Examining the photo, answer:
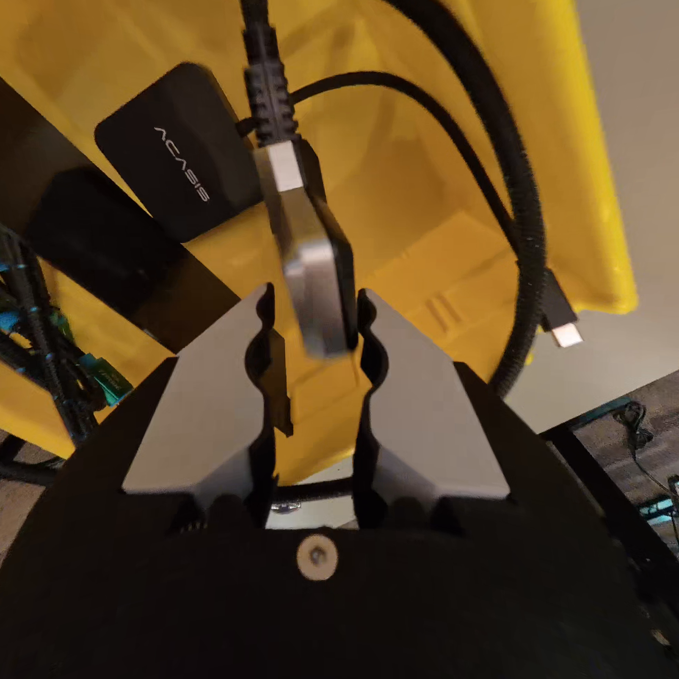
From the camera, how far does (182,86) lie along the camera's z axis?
132 mm

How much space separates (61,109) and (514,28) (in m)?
0.182

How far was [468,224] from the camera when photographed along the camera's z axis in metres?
0.179

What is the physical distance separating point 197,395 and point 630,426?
1913mm

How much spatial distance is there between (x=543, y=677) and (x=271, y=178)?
4.48 inches

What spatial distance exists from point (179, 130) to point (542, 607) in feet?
0.604

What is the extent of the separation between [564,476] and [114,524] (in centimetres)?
8.2

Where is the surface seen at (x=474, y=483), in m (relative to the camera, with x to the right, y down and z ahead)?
(0.025, 0.027, 0.067)

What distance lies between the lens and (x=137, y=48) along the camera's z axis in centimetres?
13.4

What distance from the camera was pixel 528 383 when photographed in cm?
29.2

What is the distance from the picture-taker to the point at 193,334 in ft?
0.492

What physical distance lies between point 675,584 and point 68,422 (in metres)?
1.484

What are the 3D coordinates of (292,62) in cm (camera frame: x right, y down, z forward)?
(-2.2, -12.5, 14.6)

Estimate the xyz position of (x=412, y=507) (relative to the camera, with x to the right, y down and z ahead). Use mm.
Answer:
(12, 29, 62)

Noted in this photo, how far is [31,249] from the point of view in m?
0.099

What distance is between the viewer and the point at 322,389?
6.98 inches

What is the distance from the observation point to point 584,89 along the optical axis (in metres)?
0.080

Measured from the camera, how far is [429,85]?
0.127m
